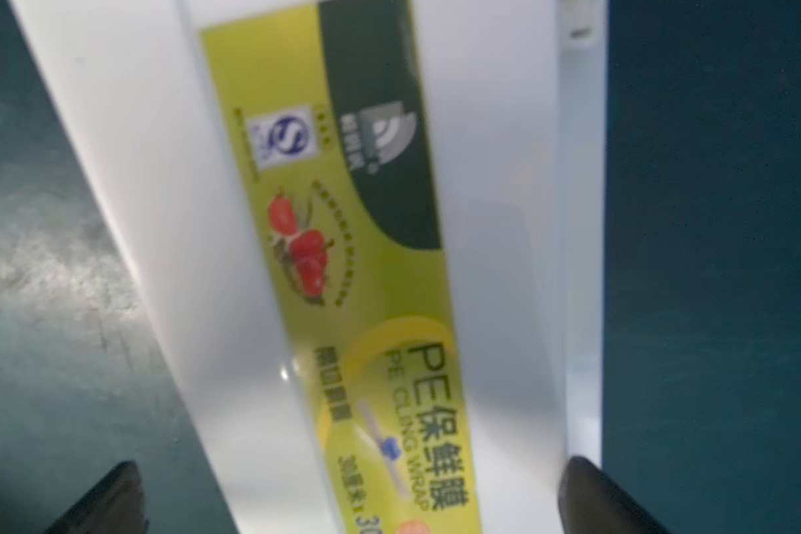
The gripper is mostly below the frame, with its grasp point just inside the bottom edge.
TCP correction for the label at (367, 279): 0.004 m right, 0.047 m up.
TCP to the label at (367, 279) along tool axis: 0.006 m.
